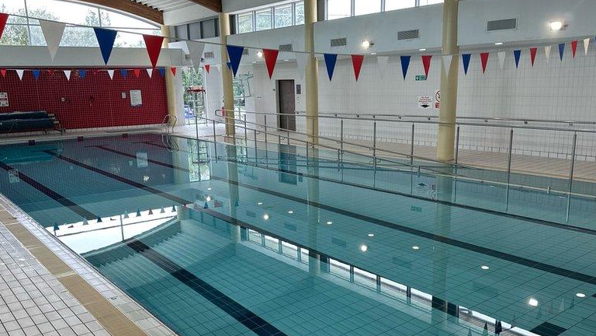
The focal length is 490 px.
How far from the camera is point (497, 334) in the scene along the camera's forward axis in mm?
3332

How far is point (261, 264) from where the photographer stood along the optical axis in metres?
4.70

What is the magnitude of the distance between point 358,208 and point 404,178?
190 centimetres

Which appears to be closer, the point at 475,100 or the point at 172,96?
the point at 475,100

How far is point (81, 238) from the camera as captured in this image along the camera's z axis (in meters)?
5.45

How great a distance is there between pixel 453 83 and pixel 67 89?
1284 centimetres

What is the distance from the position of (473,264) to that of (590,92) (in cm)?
585

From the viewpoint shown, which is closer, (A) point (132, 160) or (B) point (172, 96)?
(A) point (132, 160)

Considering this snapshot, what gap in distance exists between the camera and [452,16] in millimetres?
9140

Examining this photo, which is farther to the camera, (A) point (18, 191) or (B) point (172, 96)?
(B) point (172, 96)

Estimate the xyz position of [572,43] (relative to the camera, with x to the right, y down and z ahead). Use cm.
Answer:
(450, -204, 831)

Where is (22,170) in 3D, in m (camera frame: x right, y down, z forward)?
(-5.46, 0.05, 9.68)

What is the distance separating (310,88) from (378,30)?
228cm

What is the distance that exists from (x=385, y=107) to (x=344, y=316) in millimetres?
9339

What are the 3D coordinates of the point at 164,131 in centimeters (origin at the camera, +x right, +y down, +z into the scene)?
(-430, -116, 1591)

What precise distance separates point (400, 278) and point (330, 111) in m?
10.0

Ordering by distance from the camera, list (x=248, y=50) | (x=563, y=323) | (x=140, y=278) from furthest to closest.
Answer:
1. (x=248, y=50)
2. (x=140, y=278)
3. (x=563, y=323)

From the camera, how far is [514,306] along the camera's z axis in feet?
12.2

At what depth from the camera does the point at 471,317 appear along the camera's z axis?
3.58 metres

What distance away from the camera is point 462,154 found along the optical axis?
395 inches

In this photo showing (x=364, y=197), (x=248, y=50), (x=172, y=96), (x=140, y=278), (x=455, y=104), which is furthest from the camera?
(x=172, y=96)

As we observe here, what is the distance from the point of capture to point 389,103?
12.3 m

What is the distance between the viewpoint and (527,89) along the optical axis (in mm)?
9679
